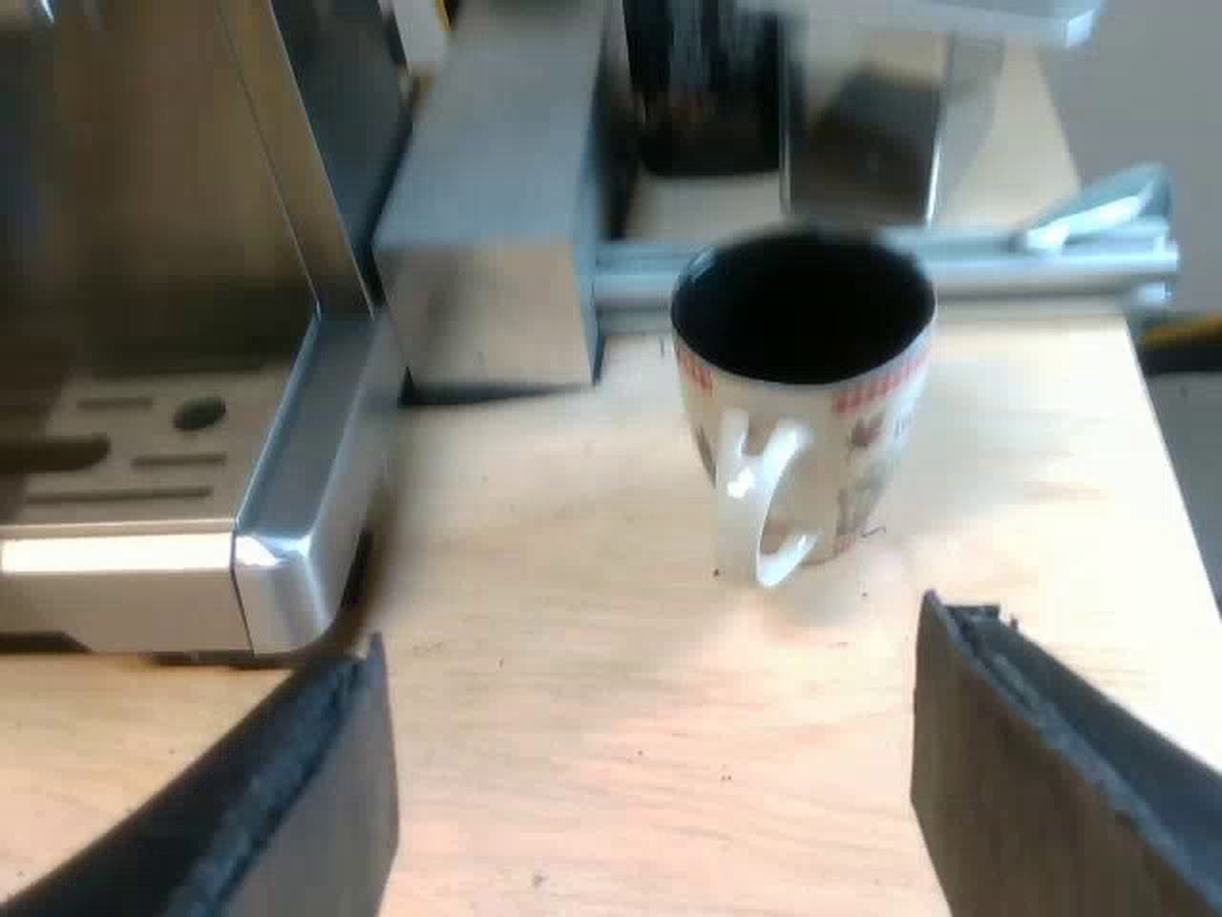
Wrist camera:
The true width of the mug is 73 mm.
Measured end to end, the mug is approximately 112 mm.
